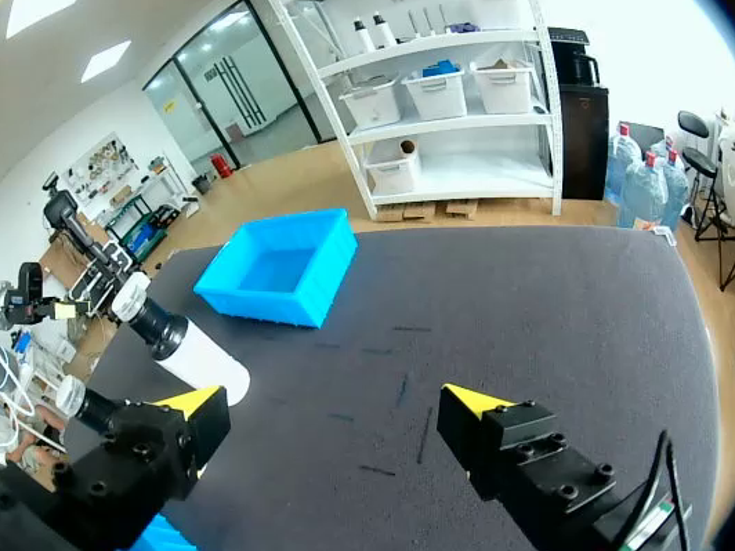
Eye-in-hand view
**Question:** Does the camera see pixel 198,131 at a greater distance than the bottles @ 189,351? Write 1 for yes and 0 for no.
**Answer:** 1

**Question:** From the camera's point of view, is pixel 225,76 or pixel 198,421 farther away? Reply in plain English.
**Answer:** Pixel 225,76 sits farther back.

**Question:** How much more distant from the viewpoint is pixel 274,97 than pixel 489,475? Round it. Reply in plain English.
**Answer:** Close to 10 feet.

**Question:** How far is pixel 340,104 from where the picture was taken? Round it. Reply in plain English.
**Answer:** The camera is 9 feet from pixel 340,104.

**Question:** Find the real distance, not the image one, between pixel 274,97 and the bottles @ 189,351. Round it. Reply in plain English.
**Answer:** Roughly 12 feet in a straight line.

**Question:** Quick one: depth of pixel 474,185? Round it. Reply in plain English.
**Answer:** Its depth is about 5 feet.

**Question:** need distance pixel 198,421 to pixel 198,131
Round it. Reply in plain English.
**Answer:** About 16 feet, straight-line.

